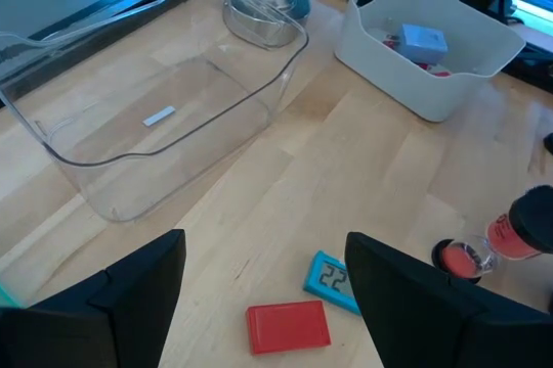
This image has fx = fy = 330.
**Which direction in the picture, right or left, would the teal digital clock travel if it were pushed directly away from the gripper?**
Right.

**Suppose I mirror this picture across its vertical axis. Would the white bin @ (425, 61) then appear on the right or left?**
Left.

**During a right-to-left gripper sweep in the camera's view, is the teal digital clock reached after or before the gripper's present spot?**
Before.

